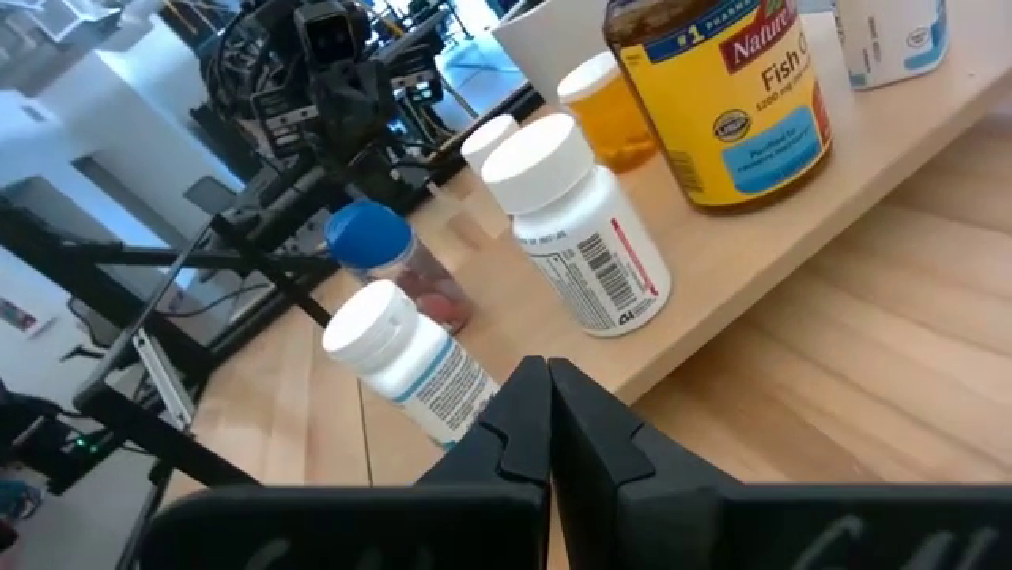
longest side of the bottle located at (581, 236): 10.2 cm
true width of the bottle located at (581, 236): 4.7 cm
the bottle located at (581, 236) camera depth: 21.1 cm
